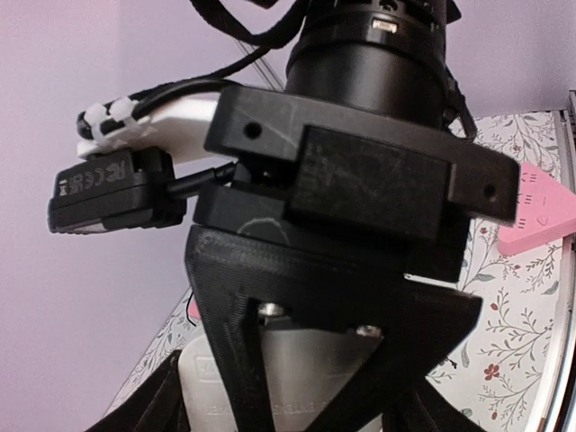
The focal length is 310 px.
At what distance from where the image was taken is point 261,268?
63 mm

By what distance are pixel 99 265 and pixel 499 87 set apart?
0.925 meters

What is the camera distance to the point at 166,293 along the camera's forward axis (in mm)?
671

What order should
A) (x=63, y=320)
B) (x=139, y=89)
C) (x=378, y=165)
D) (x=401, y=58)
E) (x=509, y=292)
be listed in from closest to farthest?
(x=378, y=165) → (x=401, y=58) → (x=509, y=292) → (x=63, y=320) → (x=139, y=89)

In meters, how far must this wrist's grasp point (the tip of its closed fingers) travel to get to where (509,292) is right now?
0.335

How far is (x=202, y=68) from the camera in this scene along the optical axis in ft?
2.340

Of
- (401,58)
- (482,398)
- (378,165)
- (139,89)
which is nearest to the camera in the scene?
(378,165)

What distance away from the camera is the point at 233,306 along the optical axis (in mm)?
67

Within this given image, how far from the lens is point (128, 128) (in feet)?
0.274

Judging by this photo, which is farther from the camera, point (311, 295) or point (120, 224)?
point (120, 224)

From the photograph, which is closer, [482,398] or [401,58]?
[401,58]

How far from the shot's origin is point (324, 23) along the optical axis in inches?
3.30

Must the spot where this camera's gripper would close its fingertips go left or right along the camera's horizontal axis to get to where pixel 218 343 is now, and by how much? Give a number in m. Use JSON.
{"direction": "left", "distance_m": 0.017}

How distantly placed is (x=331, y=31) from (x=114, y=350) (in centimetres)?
74.2

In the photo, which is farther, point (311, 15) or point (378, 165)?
point (311, 15)

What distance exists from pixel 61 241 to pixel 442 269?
670 millimetres

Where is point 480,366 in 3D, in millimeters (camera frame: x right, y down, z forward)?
(212, 168, 258)

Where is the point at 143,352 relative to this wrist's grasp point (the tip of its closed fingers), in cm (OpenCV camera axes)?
(-33.6, 28.1, 53.4)

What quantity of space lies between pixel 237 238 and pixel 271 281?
0.012m

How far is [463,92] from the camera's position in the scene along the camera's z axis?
562 mm

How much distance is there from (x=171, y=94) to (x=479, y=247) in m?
0.413

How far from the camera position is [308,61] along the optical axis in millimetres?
86

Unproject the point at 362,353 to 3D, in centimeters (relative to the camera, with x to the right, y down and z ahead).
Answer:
(2.2, 4.0, 7.9)

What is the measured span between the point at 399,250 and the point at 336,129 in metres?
0.029

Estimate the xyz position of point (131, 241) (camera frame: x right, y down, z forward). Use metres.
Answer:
(-0.337, 0.065, 0.618)

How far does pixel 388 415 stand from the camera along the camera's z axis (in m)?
0.079

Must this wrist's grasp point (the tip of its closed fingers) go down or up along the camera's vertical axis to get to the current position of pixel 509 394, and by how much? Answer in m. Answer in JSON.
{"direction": "down", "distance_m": 0.134}
